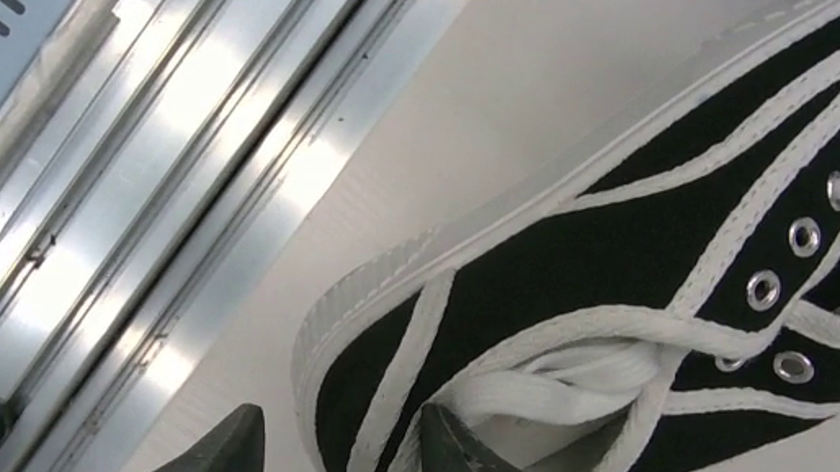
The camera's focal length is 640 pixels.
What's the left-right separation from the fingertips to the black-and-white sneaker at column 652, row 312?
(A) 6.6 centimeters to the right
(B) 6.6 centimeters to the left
(A)
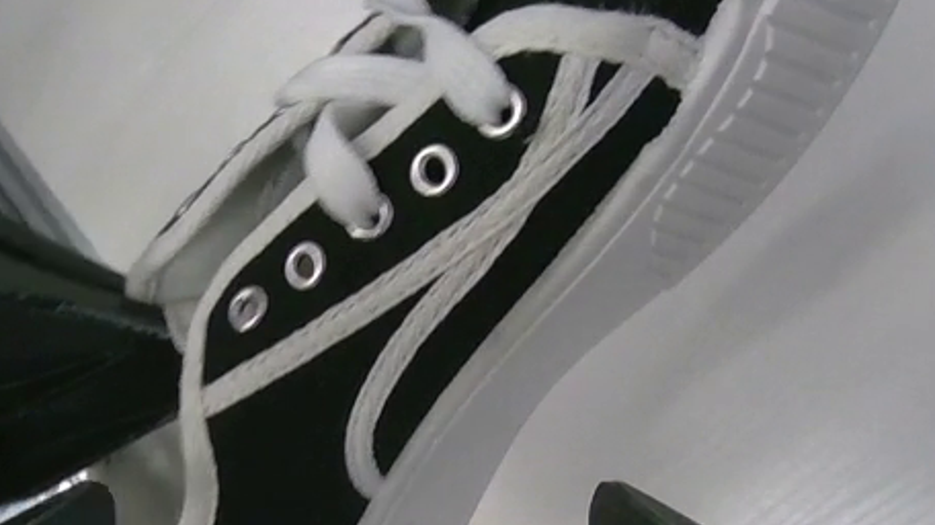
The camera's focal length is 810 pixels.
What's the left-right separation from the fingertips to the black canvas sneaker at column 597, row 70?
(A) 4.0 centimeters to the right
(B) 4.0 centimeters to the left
(A)
